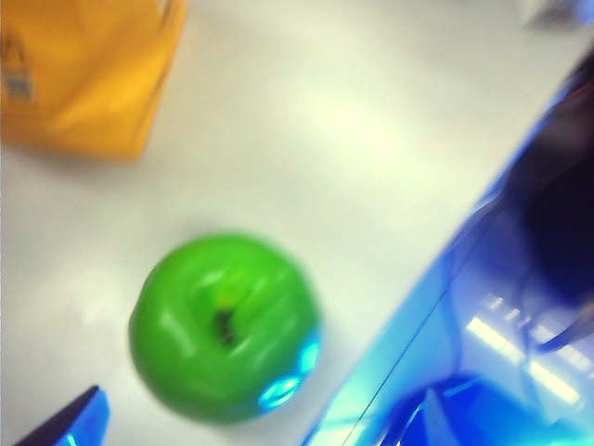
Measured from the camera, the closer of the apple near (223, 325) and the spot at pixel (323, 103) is the apple near (223, 325).
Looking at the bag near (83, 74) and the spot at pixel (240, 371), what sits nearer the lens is the spot at pixel (240, 371).
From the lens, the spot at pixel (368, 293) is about 23.9 centimeters away.
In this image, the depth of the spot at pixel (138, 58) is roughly 21.7 centimeters.
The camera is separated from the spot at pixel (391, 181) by 27.4 centimeters.
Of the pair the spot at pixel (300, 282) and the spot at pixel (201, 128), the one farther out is the spot at pixel (201, 128).
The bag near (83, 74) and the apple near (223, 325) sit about 13.9 centimeters from each other.
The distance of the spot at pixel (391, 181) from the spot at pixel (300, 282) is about 12.6 centimeters.
